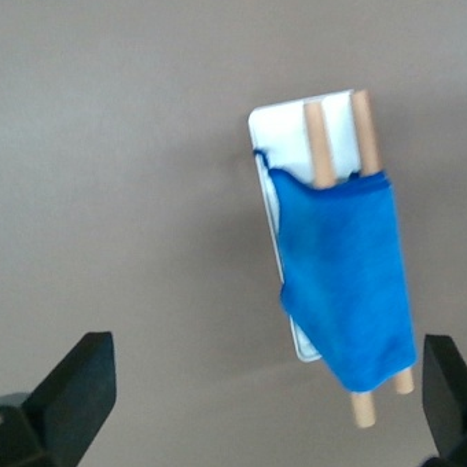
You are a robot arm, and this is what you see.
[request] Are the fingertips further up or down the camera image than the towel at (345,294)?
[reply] down
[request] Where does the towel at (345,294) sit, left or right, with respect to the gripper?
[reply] right
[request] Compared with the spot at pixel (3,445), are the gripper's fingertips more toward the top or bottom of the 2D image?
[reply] top
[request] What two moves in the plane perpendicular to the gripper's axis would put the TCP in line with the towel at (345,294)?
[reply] right by 0.040 m, then down by 0.046 m
